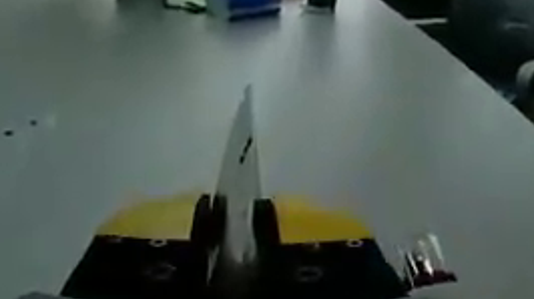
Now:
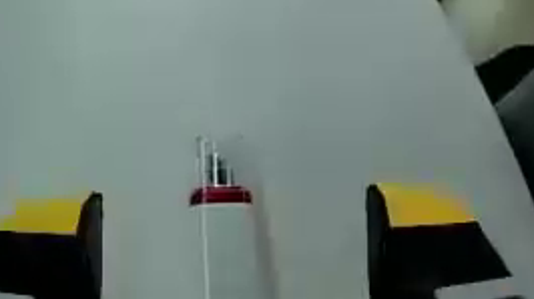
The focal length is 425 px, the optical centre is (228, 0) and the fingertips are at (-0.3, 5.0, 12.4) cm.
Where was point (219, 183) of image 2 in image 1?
[421, 271]
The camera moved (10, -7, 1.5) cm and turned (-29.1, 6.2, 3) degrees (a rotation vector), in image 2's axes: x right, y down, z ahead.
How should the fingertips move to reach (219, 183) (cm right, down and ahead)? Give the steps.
Same point in image 1: (421, 271)
Lens distortion: too large to triangulate
Depth ≈ 23.6 cm
Right of the camera ≈ -0.5 cm
Down from the camera ≈ 10.9 cm
Offset = (right, down, depth) - fingertips = (-0.5, 10.9, 23.6) - (-0.3, 5.0, 12.4) = (-0.2, 5.9, 11.2) cm
If I closed now, would that point be between the fingertips? no
